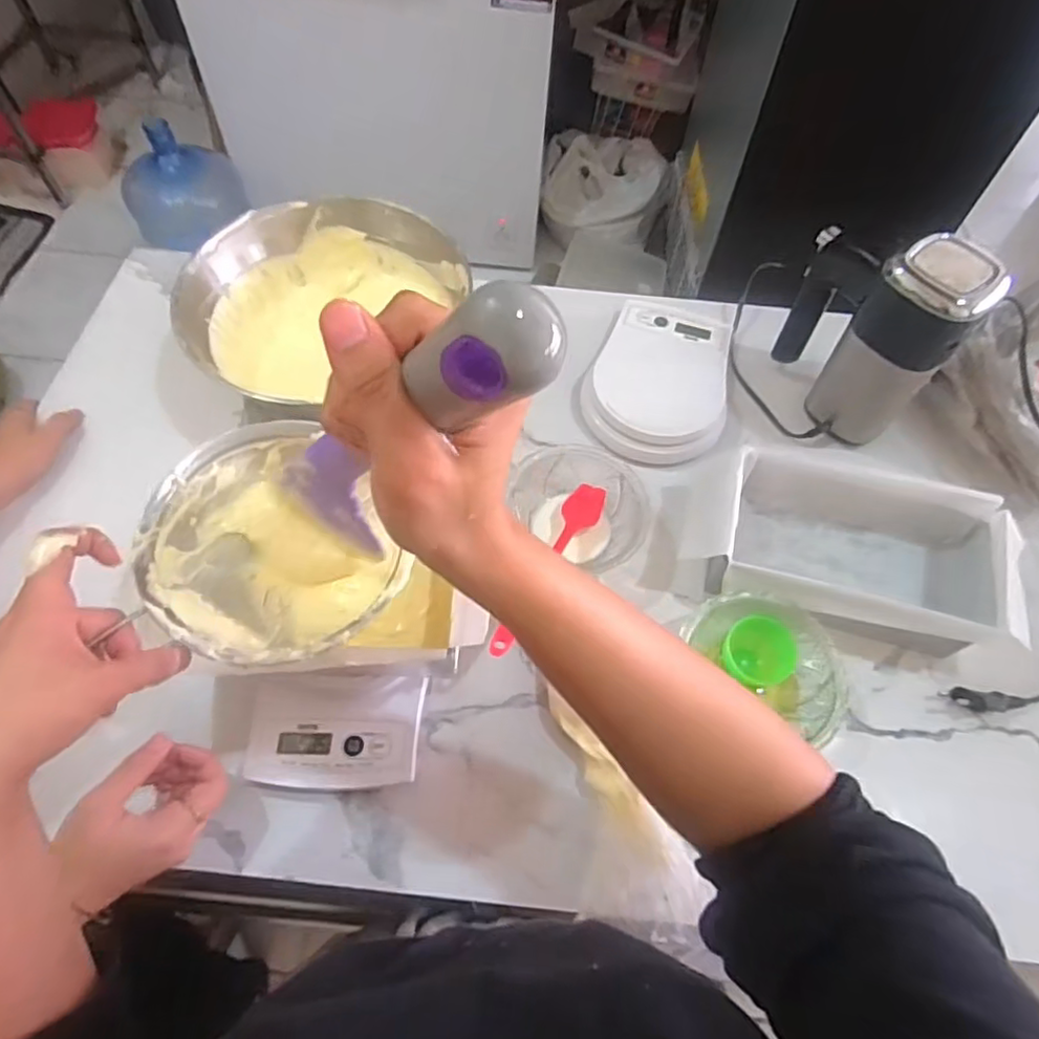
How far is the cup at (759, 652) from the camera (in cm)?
53.9
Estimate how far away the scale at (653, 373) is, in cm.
67.9
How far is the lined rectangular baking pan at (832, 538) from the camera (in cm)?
56.2
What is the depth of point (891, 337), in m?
0.564
